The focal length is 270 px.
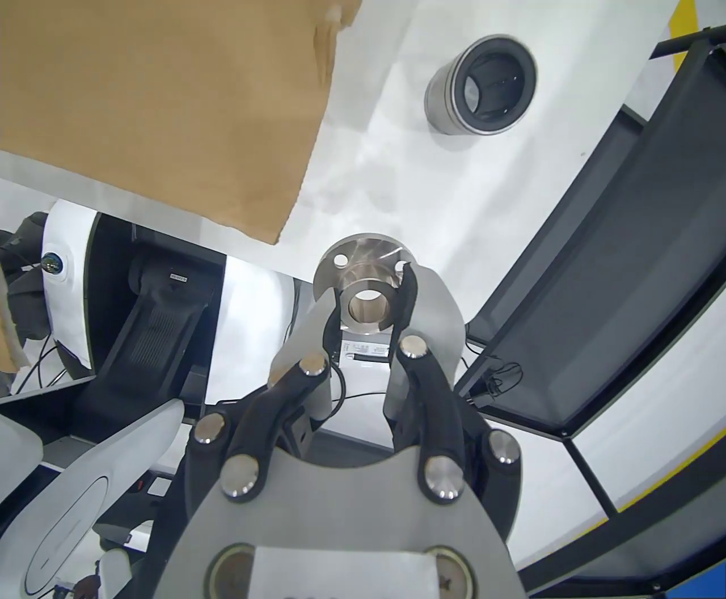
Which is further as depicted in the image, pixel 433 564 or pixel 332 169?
pixel 332 169

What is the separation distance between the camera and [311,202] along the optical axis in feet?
0.835

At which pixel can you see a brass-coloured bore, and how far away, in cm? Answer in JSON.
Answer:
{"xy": [363, 266], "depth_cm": 12.4}

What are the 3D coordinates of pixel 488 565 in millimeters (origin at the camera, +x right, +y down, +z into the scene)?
(24, 49, 44)

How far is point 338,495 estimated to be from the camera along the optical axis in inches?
2.18

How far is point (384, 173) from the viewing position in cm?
24.0

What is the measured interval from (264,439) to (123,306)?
2.672ft

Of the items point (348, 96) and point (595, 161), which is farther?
point (595, 161)

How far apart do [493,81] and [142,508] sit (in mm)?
1947

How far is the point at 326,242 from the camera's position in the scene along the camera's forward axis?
0.274 m

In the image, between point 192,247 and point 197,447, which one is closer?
point 197,447

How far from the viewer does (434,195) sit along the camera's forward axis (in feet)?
0.817

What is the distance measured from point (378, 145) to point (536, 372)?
639 mm

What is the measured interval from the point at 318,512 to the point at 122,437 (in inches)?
21.80

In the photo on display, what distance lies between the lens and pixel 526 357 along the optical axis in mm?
588

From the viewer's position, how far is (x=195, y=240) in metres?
0.275

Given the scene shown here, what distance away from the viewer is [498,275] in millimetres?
288

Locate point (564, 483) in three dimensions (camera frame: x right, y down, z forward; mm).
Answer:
(1281, 1165, 1516)
